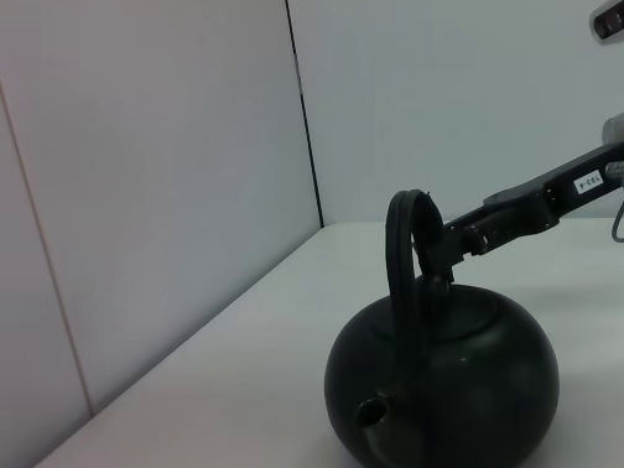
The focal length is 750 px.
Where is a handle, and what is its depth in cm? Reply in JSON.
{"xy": [414, 214], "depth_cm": 41.4}
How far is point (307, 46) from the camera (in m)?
0.87
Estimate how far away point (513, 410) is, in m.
0.39
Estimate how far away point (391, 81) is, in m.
0.85
